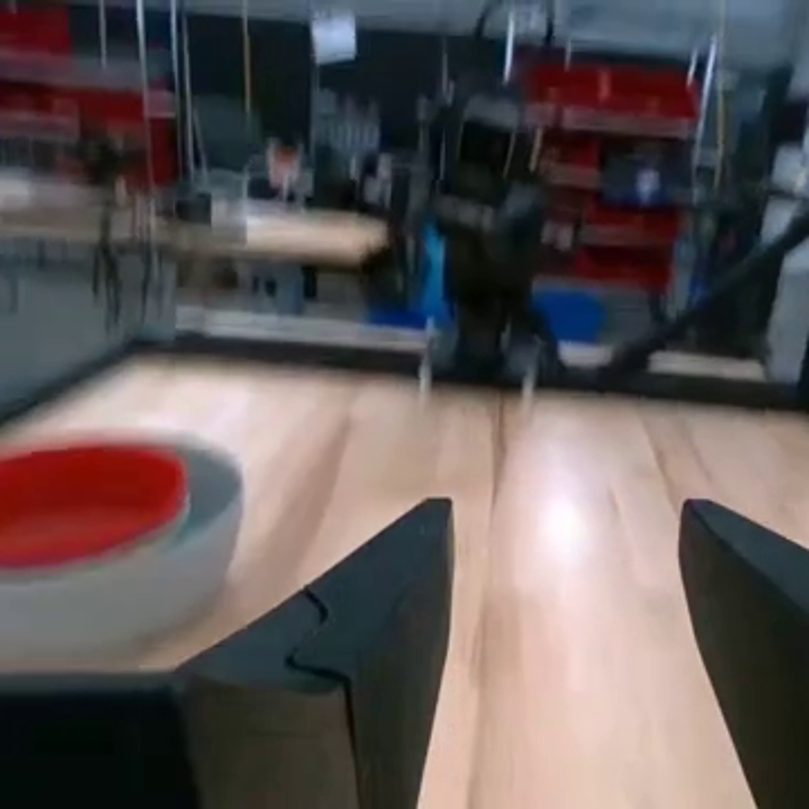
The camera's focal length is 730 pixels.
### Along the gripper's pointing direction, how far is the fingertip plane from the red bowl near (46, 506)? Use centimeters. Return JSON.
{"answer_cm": 25.6}

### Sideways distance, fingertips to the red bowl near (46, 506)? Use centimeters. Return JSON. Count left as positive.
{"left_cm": 26.2}

